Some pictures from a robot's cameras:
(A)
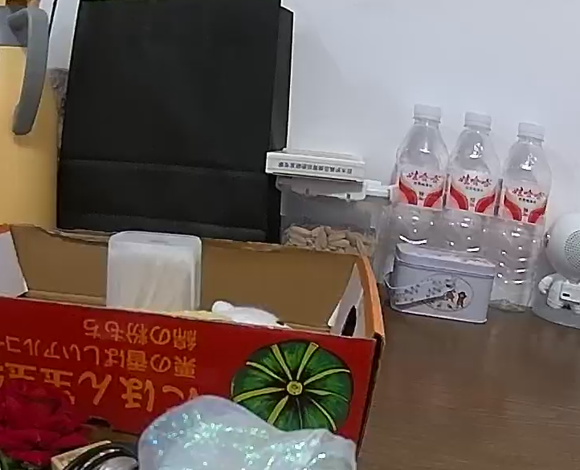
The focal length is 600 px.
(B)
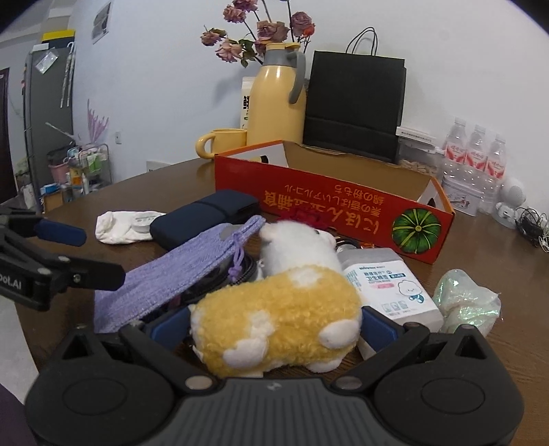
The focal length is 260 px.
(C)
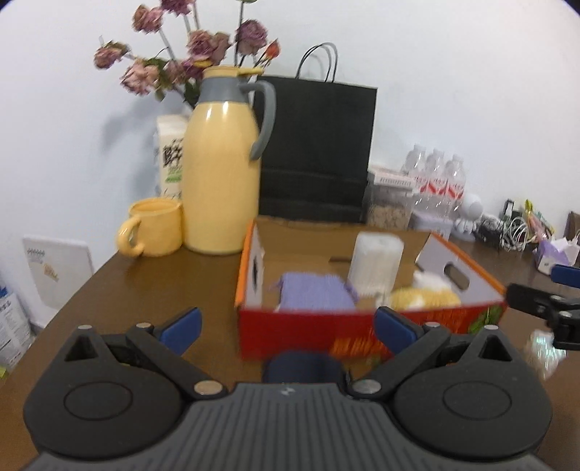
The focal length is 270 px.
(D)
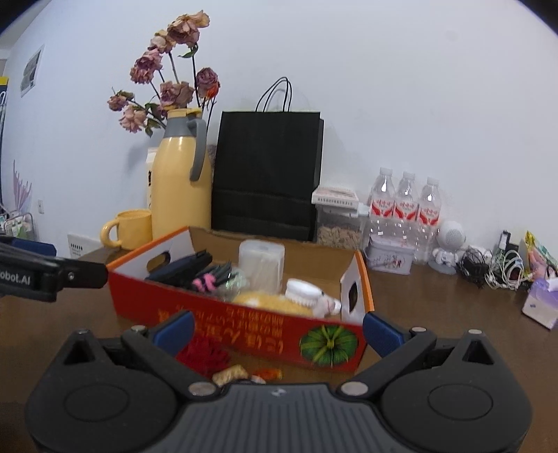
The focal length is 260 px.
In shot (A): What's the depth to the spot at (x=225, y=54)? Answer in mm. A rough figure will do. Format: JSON {"value_mm": 626}
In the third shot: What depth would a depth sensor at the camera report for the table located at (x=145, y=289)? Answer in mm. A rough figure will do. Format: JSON {"value_mm": 332}
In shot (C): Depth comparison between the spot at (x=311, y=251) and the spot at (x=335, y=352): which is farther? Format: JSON {"value": "spot at (x=311, y=251)"}
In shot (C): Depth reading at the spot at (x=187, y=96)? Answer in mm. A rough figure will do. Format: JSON {"value_mm": 463}
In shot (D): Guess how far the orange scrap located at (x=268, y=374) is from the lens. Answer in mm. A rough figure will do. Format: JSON {"value_mm": 234}
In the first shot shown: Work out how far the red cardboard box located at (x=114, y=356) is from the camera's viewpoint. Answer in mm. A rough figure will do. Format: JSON {"value_mm": 285}
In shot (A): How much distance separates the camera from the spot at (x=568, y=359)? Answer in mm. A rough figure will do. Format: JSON {"value_mm": 514}
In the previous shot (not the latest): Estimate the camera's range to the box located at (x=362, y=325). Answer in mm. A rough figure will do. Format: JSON {"value_mm": 230}
